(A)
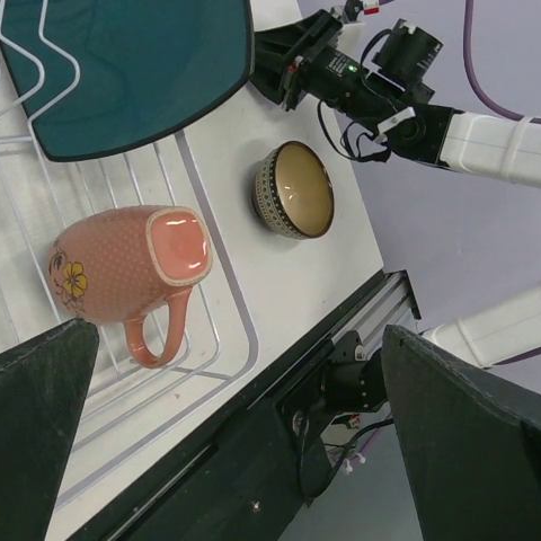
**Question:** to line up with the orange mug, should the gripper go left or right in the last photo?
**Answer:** left

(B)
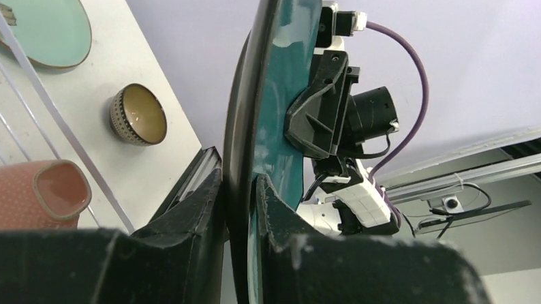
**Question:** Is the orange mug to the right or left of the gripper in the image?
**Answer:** left

